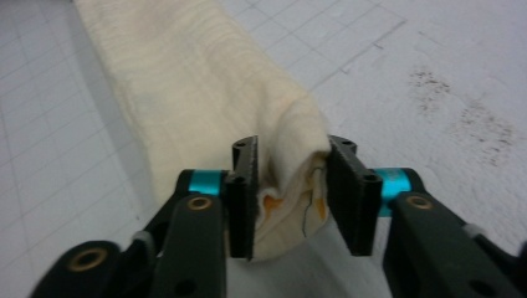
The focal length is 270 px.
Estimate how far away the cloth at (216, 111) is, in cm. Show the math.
Real size ≈ 7.8 cm
Endpoints: (141, 143), (293, 80)
Size in pixels = sqrt((293 - 141)^2 + (143 - 80)^2) = 165 px
Depth = focal length * real size / size in pixels = 270 * 7.8 / 165 = 12.8 cm
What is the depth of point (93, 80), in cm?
16.8
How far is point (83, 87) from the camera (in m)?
0.17
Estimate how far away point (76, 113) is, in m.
0.16
